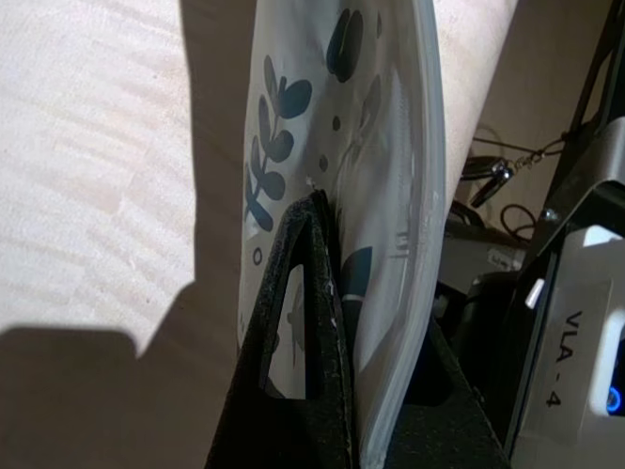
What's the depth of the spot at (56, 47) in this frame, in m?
0.207

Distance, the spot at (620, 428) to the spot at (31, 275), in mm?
291

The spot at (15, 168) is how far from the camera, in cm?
19.5

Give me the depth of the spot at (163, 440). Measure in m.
0.198

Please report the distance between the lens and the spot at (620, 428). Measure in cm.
32.0

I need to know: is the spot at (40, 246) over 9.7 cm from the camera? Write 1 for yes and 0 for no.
1

